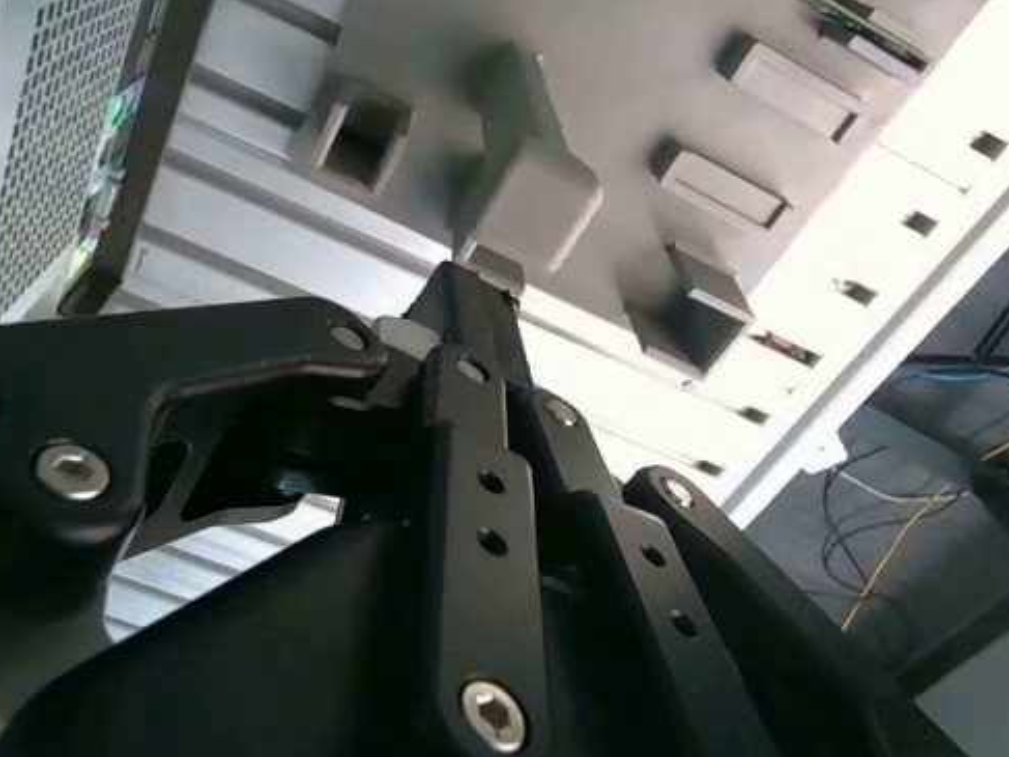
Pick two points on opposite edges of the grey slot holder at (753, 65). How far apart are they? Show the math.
Physical size: about 5.9 cm
Opposite edges: (728, 51), (851, 124)
Size in pixels = sqrt((851 - 728)^2 + (124 - 51)^2) = 143 px
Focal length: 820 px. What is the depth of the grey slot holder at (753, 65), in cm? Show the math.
Distance from the camera = focal length * physical size / size in pixels = 820 * 5.9 / 143 = 33.8 cm
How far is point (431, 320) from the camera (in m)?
0.153
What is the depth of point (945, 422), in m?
1.358
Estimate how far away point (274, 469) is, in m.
0.111
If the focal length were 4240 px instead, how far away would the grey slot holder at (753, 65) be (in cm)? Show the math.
Distance from the camera = focal length * physical size / size in pixels = 4240 * 5.9 / 143 = 174.9 cm
